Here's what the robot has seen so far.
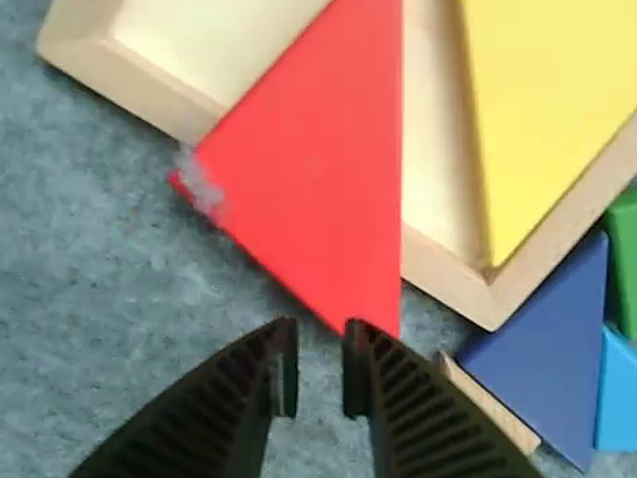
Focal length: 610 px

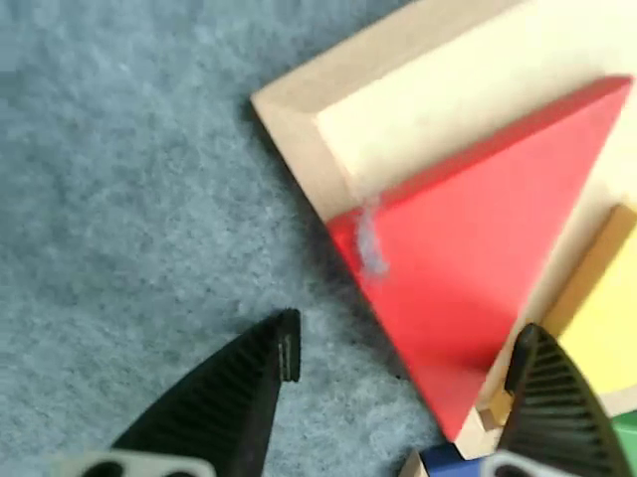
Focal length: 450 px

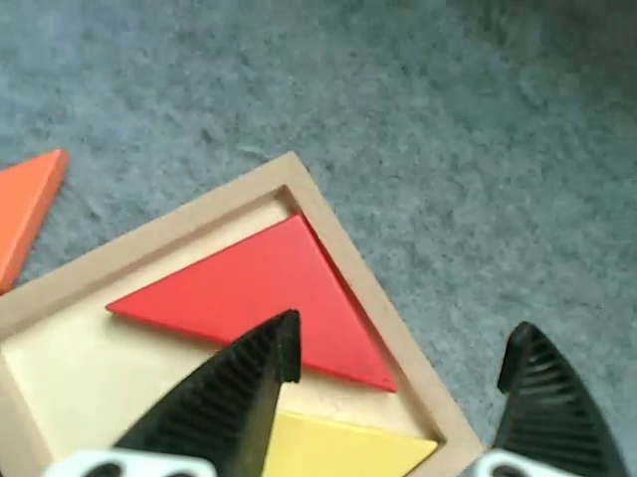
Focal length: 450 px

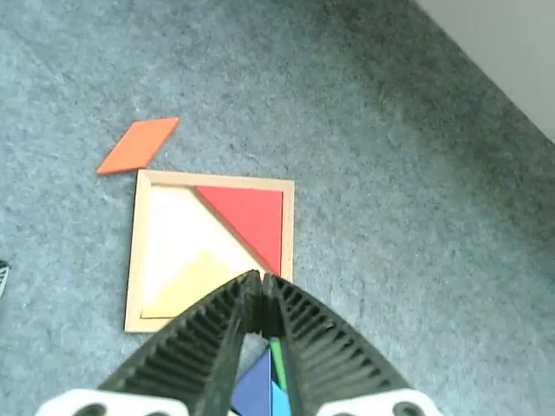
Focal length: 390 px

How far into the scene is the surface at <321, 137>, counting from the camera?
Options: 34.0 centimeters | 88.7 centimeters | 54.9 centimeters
34.0 centimeters
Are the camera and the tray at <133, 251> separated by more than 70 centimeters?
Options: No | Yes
No
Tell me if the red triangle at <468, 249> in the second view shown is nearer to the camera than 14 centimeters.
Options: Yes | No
Yes
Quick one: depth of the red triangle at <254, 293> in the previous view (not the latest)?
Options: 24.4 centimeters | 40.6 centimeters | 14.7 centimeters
14.7 centimeters
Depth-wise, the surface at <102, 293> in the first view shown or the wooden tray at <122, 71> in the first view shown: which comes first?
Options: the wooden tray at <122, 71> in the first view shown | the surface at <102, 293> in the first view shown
the wooden tray at <122, 71> in the first view shown
